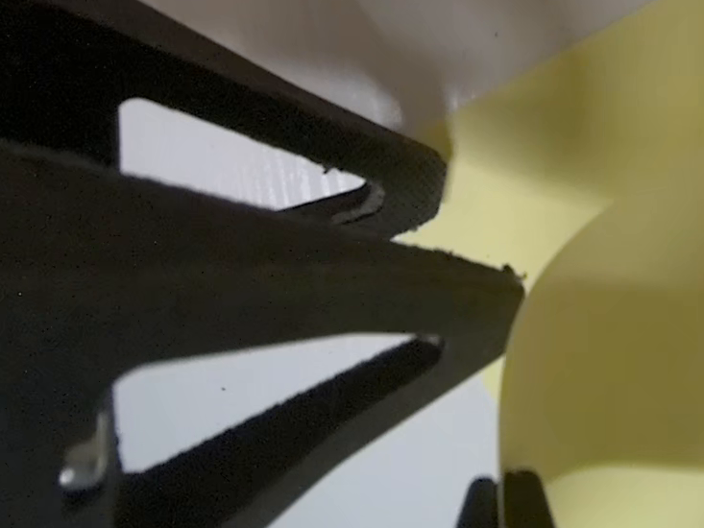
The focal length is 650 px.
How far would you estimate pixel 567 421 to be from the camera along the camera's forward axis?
0.14 m

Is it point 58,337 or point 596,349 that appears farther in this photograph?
point 596,349

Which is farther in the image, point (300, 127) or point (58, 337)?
point (300, 127)

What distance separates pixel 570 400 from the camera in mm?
139

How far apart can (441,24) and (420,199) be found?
0.03 metres

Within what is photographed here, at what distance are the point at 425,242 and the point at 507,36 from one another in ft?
0.16

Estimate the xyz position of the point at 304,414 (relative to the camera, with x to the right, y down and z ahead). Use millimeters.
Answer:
(-6, 20, 106)

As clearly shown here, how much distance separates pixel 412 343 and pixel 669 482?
0.07 meters

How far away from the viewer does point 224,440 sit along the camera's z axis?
106 millimetres

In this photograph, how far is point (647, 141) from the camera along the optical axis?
0.351ft

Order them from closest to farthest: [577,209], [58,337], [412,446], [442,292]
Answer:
[58,337], [442,292], [577,209], [412,446]

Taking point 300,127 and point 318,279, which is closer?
point 318,279

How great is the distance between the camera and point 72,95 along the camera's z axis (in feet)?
0.36

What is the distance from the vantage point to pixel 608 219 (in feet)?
0.39

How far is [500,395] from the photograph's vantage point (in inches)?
5.97

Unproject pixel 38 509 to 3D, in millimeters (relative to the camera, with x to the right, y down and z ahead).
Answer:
(-32, 23, 82)

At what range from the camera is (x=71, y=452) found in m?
0.08

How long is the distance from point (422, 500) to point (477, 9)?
13.0 cm

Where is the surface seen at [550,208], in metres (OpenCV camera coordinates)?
(0.040, -0.010, 0.124)

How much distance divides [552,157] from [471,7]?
0.03 meters

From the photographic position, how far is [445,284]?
0.320 ft

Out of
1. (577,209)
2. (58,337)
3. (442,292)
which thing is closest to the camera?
(58,337)

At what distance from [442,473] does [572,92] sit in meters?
0.11
